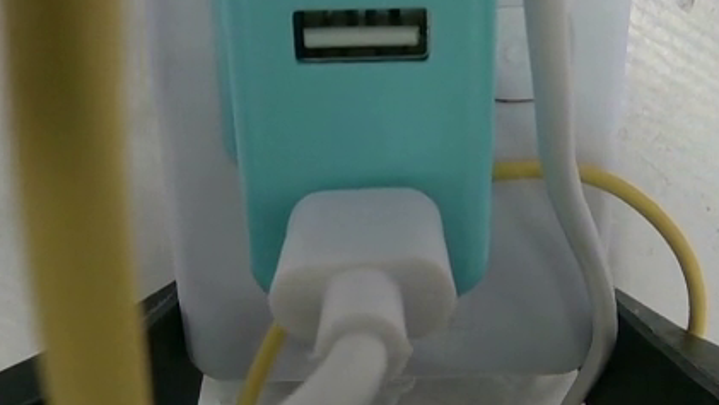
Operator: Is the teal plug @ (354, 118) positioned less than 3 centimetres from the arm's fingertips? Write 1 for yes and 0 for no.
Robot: 0
